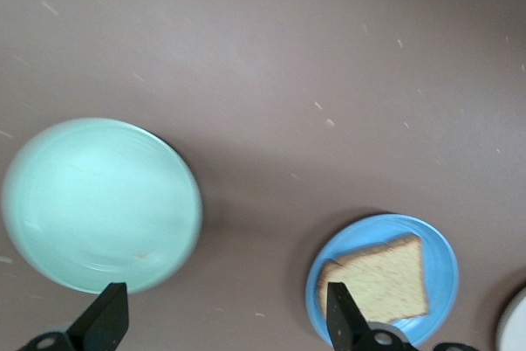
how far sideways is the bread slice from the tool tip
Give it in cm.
right by 17.2 centimetres

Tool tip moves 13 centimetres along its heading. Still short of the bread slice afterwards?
yes

